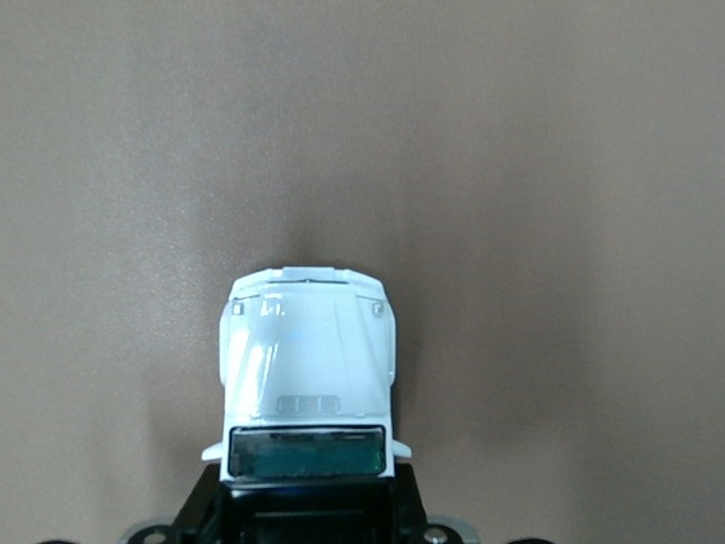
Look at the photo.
Between the point at (x=176, y=161) and the point at (x=145, y=252), how far is it (cm)? No need to be exact.
approximately 3 cm

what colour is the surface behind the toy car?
It's a greyish brown.

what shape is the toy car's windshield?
It's a wide rectangle with slightly rounded corners.

How far off is the point at (x=26, y=227) from the white hood located at (x=307, y=355) (cm)? No need to be exact.
approximately 10 cm

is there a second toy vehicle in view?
No, just one.

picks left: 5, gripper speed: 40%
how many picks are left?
5 picks

depth of the white hood located at (x=307, y=355)
Report lengths in cm. No need to be exact.
approximately 14 cm

